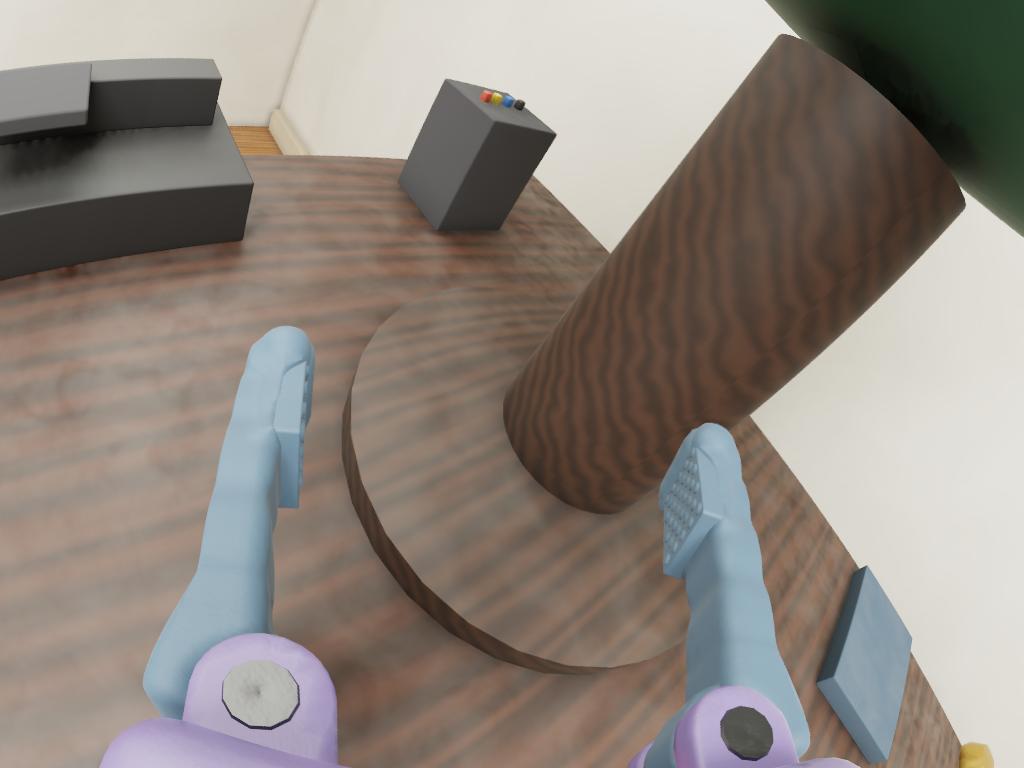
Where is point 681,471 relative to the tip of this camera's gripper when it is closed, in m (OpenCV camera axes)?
(0.050, 0.014, -0.002)

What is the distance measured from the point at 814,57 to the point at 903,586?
92.4 centimetres

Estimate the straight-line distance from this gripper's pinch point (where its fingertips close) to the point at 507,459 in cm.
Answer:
16.8

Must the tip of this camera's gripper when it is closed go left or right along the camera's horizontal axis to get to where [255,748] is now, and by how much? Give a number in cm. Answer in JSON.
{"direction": "left", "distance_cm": 2.0}

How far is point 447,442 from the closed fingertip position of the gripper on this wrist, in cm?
16.0

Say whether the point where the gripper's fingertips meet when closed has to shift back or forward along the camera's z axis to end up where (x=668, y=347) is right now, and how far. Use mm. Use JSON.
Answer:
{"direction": "forward", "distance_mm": 85}

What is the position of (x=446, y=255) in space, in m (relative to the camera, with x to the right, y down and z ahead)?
(-0.062, -0.122, 0.466)

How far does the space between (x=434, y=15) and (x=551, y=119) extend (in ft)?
1.841

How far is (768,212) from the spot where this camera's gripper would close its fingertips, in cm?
13.5

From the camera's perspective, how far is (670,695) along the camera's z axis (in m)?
0.280

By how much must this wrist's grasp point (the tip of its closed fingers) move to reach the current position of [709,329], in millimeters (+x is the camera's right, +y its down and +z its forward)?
(88, -33, 71)

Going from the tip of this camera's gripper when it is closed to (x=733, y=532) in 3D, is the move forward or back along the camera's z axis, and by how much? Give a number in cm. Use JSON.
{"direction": "back", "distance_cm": 3.5}

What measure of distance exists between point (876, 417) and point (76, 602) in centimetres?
95.0

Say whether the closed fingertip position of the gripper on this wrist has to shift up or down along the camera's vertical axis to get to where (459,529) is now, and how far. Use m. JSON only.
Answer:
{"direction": "down", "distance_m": 0.067}

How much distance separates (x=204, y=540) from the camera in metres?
0.063

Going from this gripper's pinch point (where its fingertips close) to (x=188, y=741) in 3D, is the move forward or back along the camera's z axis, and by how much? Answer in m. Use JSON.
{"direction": "back", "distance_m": 0.106}

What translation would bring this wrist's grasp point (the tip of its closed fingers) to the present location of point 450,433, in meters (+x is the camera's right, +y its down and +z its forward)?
(-0.033, 0.019, 0.160)

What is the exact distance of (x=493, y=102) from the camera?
1.418 feet

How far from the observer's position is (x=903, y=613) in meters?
0.667

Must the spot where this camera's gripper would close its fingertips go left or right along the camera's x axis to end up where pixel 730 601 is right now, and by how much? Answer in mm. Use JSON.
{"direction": "right", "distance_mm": 44}
